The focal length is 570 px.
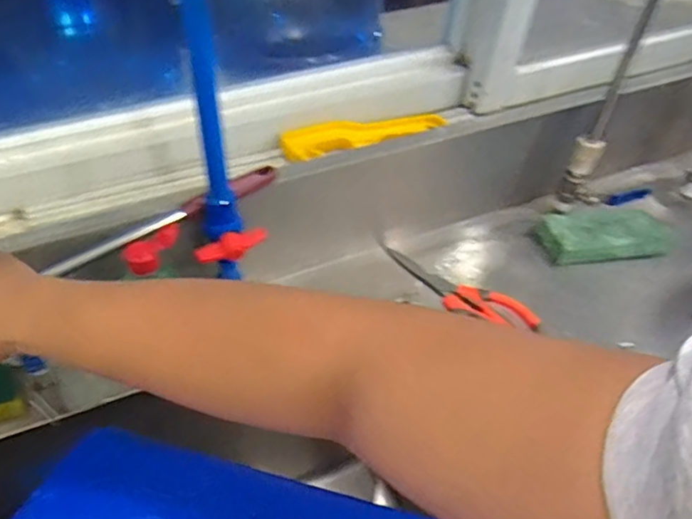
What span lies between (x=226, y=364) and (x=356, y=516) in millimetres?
159

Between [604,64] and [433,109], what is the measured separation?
0.217 m

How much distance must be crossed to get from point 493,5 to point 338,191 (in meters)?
0.277

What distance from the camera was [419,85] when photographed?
716 mm

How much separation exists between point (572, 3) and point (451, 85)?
1.797 feet

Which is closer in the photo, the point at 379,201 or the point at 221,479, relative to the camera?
the point at 221,479

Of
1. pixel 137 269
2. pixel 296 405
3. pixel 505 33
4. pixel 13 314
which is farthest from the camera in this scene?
pixel 505 33

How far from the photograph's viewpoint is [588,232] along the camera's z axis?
2.456ft

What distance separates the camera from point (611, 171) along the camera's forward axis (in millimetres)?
949

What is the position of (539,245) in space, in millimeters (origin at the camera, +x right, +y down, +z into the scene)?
(244, -17, 751)

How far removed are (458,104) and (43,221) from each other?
20.45 inches

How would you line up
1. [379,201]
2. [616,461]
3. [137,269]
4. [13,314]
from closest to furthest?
[616,461] → [13,314] → [137,269] → [379,201]

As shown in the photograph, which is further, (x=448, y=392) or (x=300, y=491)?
(x=300, y=491)

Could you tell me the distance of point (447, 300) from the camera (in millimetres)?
682

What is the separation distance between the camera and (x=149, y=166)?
60.4cm

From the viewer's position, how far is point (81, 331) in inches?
12.70

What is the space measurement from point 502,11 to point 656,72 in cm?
42.5

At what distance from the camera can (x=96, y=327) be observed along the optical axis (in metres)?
0.321

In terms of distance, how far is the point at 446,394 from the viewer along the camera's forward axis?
0.807 feet

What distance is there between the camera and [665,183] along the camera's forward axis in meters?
0.867

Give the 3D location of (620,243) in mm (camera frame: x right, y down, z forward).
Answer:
(340, -20, 747)

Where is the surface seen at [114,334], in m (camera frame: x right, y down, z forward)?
(-0.135, 0.044, 0.318)

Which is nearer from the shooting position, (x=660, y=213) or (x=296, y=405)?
(x=296, y=405)
